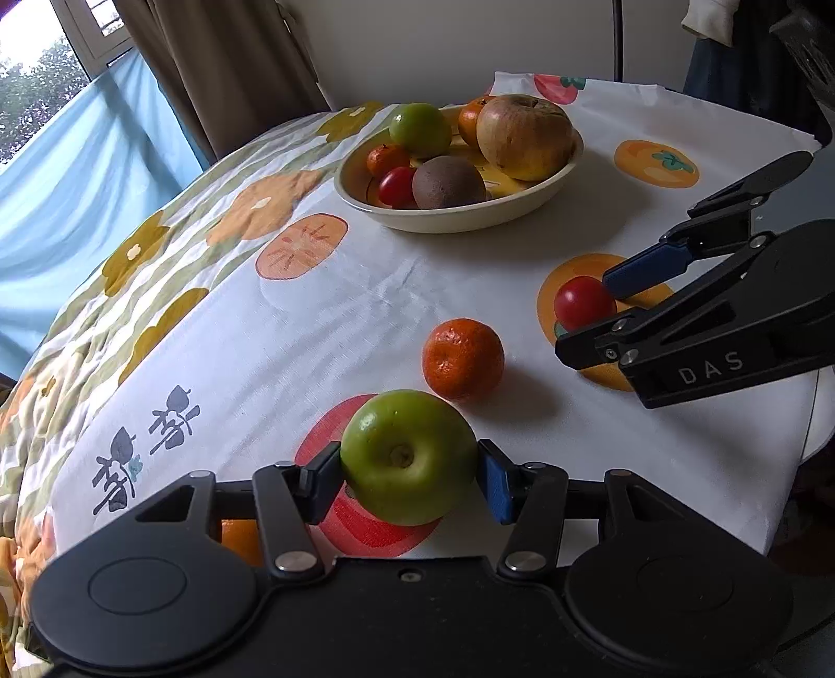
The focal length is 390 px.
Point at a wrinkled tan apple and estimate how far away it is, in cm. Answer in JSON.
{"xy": [523, 133], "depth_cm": 21.9}
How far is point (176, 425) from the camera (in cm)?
22.9
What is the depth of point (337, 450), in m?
0.133
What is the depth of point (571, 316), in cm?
17.7
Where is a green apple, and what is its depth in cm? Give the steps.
Pixel: (407, 452)
Endpoints: (359, 408), (455, 504)
Apparent size = √((455 - 359)² + (504 - 408)²) = 136 px
Actual size ≈ 4.7 cm
Depth = focal length × actual size / apparent size = 390 × 4.7 / 136 = 13.5 cm
